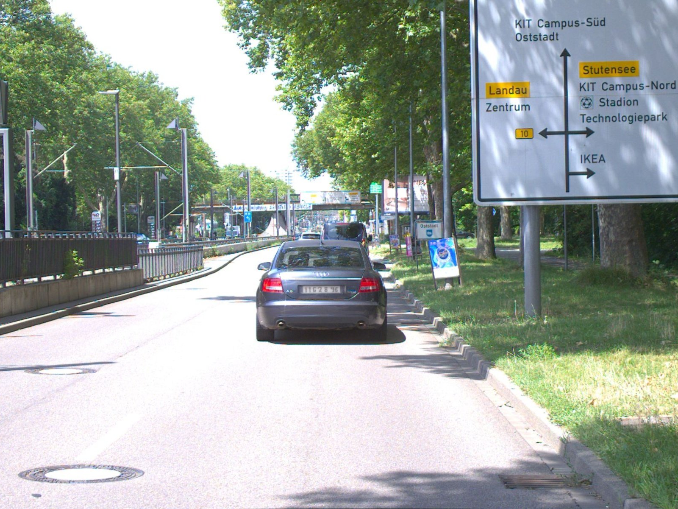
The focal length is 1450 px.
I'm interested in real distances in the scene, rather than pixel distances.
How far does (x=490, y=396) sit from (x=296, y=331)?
621 centimetres

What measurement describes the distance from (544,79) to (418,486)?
1378 cm

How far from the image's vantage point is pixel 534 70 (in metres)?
21.8

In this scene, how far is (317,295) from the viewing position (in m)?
19.1

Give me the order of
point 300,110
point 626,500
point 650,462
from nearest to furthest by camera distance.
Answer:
1. point 626,500
2. point 650,462
3. point 300,110

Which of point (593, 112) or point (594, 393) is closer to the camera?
point (594, 393)

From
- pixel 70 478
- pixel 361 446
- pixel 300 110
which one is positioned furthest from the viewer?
pixel 300 110

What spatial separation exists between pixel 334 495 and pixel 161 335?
44.2ft

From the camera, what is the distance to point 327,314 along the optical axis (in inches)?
749

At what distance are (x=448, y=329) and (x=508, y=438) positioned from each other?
38.0 feet

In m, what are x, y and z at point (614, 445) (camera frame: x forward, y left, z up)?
(9.27, -1.76, -1.21)

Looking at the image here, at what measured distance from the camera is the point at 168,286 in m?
38.6

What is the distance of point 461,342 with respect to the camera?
64.2 ft

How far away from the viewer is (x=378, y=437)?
1099cm

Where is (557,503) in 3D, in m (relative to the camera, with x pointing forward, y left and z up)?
(8.36, -1.26, -1.43)

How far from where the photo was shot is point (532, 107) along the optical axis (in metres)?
21.8

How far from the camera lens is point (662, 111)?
21.7 metres

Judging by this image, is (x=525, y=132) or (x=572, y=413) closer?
(x=572, y=413)

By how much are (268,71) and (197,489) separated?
223ft

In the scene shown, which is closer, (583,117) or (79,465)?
(79,465)

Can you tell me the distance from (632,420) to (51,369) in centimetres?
809

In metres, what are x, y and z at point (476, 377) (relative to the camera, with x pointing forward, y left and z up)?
(15.72, -1.49, -1.32)

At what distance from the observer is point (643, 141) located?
2171 cm
